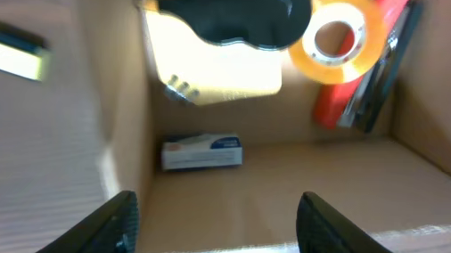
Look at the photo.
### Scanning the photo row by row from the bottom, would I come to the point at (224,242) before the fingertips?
yes

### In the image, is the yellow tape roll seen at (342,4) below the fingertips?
no

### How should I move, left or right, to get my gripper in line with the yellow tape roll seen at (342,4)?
right

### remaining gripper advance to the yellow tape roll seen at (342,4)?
10.6 cm

